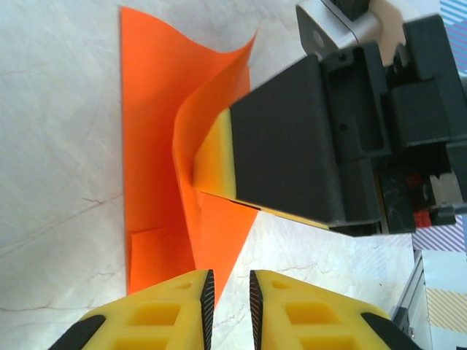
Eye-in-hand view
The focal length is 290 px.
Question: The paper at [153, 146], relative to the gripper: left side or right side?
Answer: Left

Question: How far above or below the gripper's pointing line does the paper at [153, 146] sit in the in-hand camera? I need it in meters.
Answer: Up 0.026 m

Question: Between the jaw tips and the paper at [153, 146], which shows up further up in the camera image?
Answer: The paper at [153, 146]

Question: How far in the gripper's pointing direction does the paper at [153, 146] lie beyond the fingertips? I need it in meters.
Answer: 0.059 m

